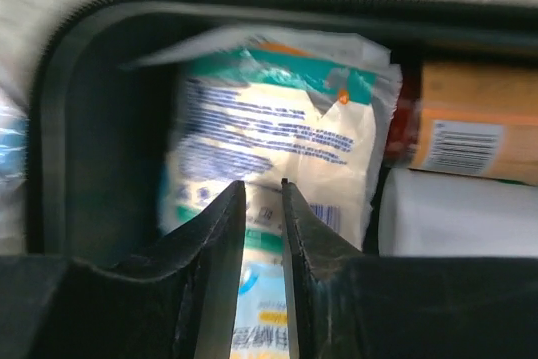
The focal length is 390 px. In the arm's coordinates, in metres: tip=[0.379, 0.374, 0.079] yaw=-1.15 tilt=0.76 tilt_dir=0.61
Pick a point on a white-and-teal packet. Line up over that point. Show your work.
White-and-teal packet: pixel (269, 144)
Where the gripper would land: (269, 183)
Offset right in the picture ≈ 0.001 m
Offset up in the picture ≈ 0.017 m
Picture right, in the arm's axes = (cos(yaw), sin(yaw)) = (cos(-1.15), sin(-1.15)) = (0.408, -0.913)
Picture up, in the arm's axes = (-sin(yaw), cos(yaw)) = (0.913, 0.408)
Move = offset right × picture right + offset up × picture up = 0.001 × (0.408, -0.913) + 0.017 × (0.913, 0.408) = (0.016, 0.006) m
New position = tip + move = (0.379, 0.374) + (0.016, 0.006) = (0.395, 0.380) m
Length of the move = √(0.016² + 0.006²) = 0.017 m
Lined up to begin with (within 0.02 m)? 0.017 < 0.02, so yes
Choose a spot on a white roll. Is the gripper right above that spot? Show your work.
White roll: pixel (469, 220)
Where the gripper would land: (269, 183)
Offset right in the picture ≈ 0.076 m
Offset up in the picture ≈ -0.008 m
Picture right, in the arm's axes = (cos(yaw), sin(yaw)) = (cos(-1.15), sin(-1.15)) = (0.408, -0.913)
Picture up, in the arm's axes = (-sin(yaw), cos(yaw)) = (0.913, 0.408)
Move = offset right × picture right + offset up × picture up = 0.076 × (0.408, -0.913) + (-0.008) × (0.913, 0.408) = (0.024, -0.073) m
New position = tip + move = (0.379, 0.374) + (0.024, -0.073) = (0.403, 0.301) m
Length of the move = √(0.024² + (-0.073)²) = 0.077 m
Lined up (within 0.02 m)? 0.077 ≥ 0.02, so no
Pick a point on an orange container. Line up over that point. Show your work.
Orange container: pixel (494, 128)
Where the gripper would land: (269, 183)
Offset right in the picture ≈ 0.080 m
Offset up in the picture ≈ 0.025 m
Picture right, in the arm's axes = (cos(yaw), sin(yaw)) = (cos(-1.15), sin(-1.15)) = (0.408, -0.913)
Picture up, in the arm's axes = (-sin(yaw), cos(yaw)) = (0.913, 0.408)
Move = offset right × picture right + offset up × picture up = 0.080 × (0.408, -0.913) + 0.025 × (0.913, 0.408) = (0.055, -0.063) m
New position = tip + move = (0.379, 0.374) + (0.055, -0.063) = (0.434, 0.311) m
Length of the move = √(0.055² + (-0.063)²) = 0.084 m
Lined up to begin with (within 0.02 m)? 0.084 ≥ 0.02, so no
